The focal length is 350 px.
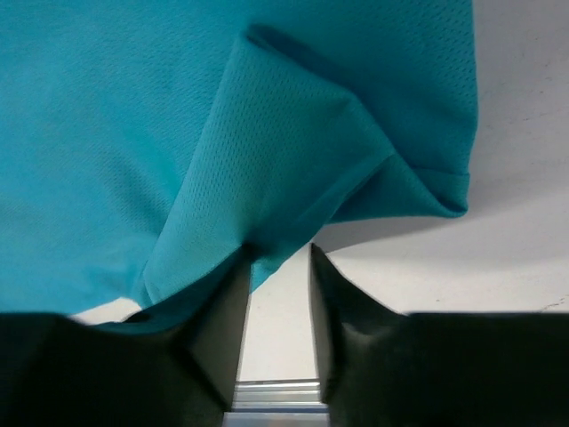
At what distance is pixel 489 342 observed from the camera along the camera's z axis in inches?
1.26

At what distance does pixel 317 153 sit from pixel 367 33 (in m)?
0.035

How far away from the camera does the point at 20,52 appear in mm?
104

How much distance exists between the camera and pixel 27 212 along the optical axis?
0.522ft

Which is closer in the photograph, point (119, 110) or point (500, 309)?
point (119, 110)

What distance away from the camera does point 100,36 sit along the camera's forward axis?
95mm

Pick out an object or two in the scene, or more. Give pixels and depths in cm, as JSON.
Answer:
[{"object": "shirt", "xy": [267, 142], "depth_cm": 10.3}]

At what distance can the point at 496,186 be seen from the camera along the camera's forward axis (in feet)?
0.369

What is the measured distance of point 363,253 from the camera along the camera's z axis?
0.150 metres

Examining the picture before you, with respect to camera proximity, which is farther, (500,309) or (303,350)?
(303,350)

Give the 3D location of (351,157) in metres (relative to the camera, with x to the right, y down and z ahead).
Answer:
(0.018, -0.016, 0.103)

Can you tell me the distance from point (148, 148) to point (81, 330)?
95 mm

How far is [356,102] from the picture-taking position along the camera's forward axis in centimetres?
9.3

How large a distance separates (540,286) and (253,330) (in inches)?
6.25

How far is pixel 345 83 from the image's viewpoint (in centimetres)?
9.3

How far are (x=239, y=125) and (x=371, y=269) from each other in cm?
9.1

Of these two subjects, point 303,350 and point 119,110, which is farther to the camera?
point 303,350

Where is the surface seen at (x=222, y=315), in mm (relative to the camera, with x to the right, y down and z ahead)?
(-18, 27, 91)
